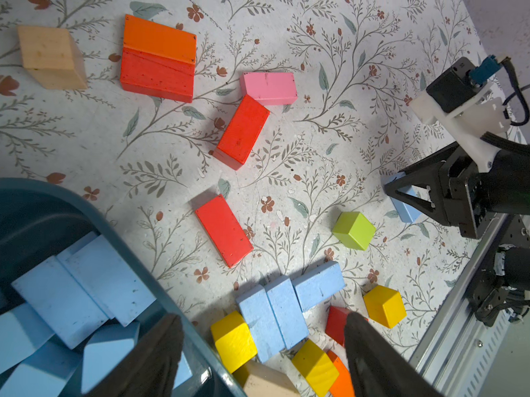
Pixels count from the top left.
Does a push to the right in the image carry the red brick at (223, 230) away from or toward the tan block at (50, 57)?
away from
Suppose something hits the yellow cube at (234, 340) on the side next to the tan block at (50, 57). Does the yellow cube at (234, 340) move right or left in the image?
right
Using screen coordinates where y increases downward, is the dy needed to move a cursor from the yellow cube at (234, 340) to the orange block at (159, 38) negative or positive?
negative
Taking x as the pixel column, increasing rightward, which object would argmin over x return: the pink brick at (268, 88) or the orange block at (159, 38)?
the orange block
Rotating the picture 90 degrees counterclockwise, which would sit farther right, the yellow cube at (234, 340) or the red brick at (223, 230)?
the yellow cube
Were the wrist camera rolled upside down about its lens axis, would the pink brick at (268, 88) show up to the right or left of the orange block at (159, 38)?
left
